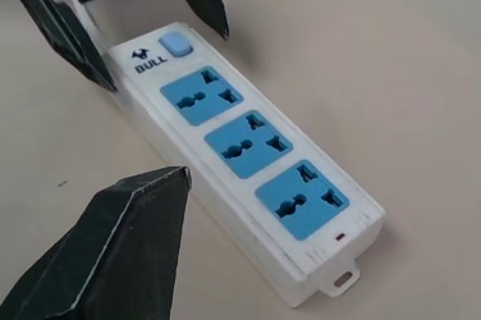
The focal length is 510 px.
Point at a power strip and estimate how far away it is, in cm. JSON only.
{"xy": [294, 213], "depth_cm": 23.5}
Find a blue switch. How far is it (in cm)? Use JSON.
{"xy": [175, 44], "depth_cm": 29.8}
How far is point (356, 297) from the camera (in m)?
0.24
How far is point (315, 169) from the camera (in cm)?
25.2
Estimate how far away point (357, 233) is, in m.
0.23
